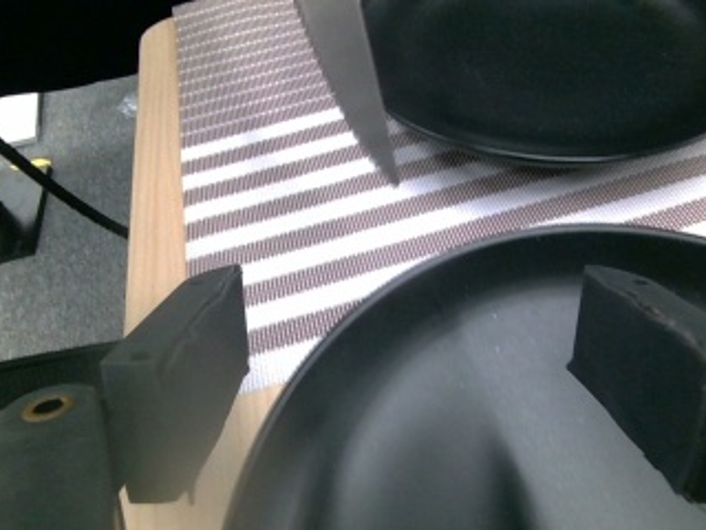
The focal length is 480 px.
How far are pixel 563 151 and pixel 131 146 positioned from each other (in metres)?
1.362

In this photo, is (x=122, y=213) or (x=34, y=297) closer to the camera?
(x=34, y=297)

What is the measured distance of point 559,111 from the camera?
0.232m

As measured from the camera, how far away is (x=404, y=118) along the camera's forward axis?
21.2 centimetres

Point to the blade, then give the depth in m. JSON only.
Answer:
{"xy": [349, 76], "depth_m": 0.146}

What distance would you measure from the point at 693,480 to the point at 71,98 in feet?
5.928

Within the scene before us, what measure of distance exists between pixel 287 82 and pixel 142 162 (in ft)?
0.315

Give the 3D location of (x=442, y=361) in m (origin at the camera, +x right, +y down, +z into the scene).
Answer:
(0.029, 0.031, 0.156)

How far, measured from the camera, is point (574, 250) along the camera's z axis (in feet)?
0.518

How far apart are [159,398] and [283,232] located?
16.0 centimetres

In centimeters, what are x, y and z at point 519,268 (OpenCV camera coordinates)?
(5.6, 0.1, 16.0)

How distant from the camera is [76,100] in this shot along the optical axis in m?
1.509

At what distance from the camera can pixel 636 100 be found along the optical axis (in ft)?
0.745

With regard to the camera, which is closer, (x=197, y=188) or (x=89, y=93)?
(x=197, y=188)

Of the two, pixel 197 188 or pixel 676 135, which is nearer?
pixel 676 135

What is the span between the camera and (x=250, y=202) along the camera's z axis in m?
0.237

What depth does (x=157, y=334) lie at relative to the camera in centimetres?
7.4

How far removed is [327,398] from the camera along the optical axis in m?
0.146
